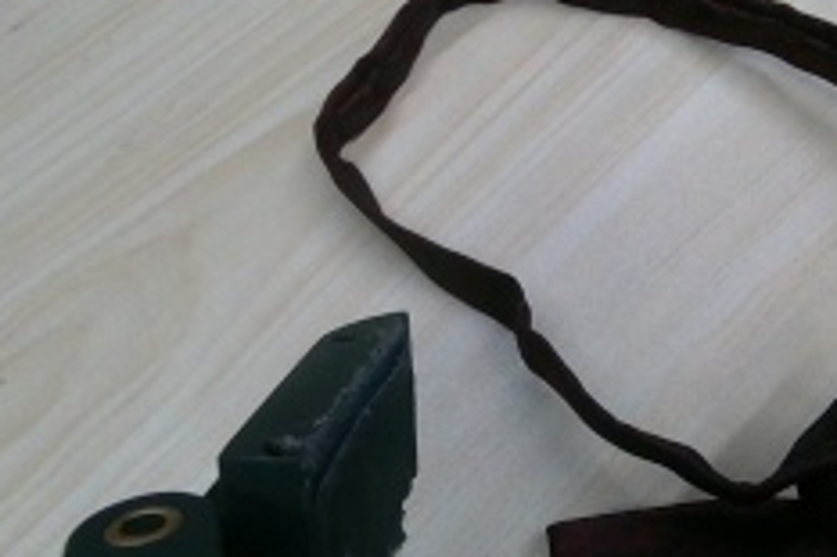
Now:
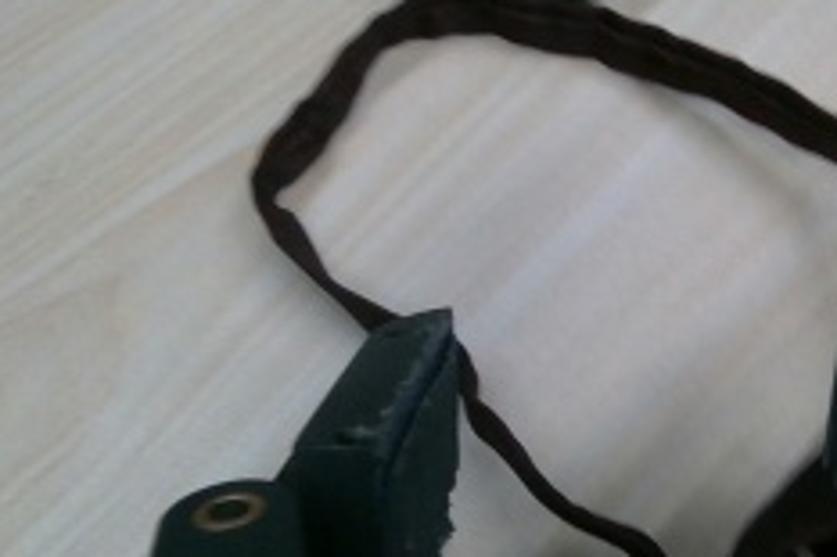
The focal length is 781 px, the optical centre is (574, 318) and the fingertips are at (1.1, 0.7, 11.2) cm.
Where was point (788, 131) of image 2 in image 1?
out of view
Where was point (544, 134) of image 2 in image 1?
[597, 88]
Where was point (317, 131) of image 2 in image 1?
[378, 88]
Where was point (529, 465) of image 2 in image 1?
[584, 395]
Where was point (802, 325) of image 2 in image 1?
out of view
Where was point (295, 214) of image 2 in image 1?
[358, 165]
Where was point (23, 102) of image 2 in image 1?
[110, 71]
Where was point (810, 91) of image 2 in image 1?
out of view
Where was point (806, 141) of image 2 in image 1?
out of view
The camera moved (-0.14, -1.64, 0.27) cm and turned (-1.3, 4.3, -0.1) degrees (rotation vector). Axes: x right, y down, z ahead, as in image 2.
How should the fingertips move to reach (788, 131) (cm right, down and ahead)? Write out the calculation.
Same point in image 1: out of view, so can't triangulate
Estimated depth ≈ 17.6 cm
Right of the camera = (x - centre x) · depth / focal length = (788 - 574) · 17.6 / 781 = 4.8 cm
Down from the camera = (y - centre y) · depth / focal length = (131 - 318) · 17.6 / 781 = -4.2 cm
Offset = (right, down, depth) - fingertips = (4.8, -4.2, 17.6) - (1.1, 0.7, 11.2) = (3.7, -4.9, 6.4) cm
Would the fingertips close on that exact spot? no
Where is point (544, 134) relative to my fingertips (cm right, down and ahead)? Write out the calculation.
Same point in image 1: (597, 88)
Lens distortion: small
Without the rotation = (597, 88) rotated by (1.3, -4.3, 0.1) degrees = (539, 68)
Disparity in y = 68 - 134 = -66 px
Pixels from centre = 68 - 318 = -250 px
Depth = (focal length · move down - pixels from centre · move ahead) / disparity = (781 · (-1.64) - (-250) · 0.27) / (-66) = (-1280.84 - (-67.5)) / (-66) = -1213.34 / (-66) = 18.4 cm
Right of the camera = (x - centre x) · depth / focal length = (544 - 574) · 18.4 / 781 = -0.7 cm
Down from the camera = (y - centre y) · depth / focal length = (134 - 318) · 18.4 / 781 = -4.3 cm
Offset = (right, down, depth) - fingertips = (-0.7, -4.3, 18.4) - (1.1, 0.7, 11.2) = (-1.8, -5.0, 7.2) cm
Would the fingertips close on that exact spot? no
